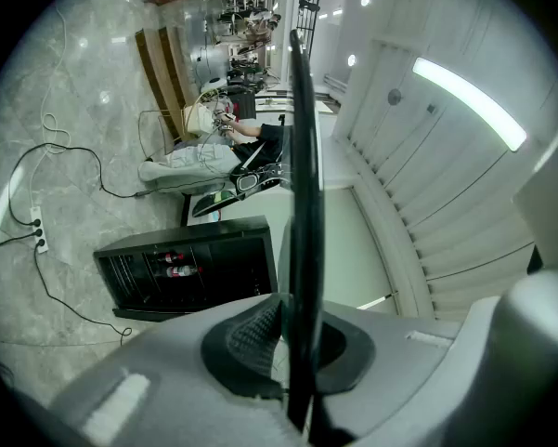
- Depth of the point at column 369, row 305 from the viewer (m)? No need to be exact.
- Around 1.42 meters.
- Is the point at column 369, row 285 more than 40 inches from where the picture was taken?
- Yes.
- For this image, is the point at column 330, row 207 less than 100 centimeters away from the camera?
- No.
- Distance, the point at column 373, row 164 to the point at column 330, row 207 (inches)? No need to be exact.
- About 44 inches.
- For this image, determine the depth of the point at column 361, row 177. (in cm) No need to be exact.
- Close to 206 centimeters.
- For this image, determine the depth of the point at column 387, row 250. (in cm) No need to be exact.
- The depth is 162 centimeters.
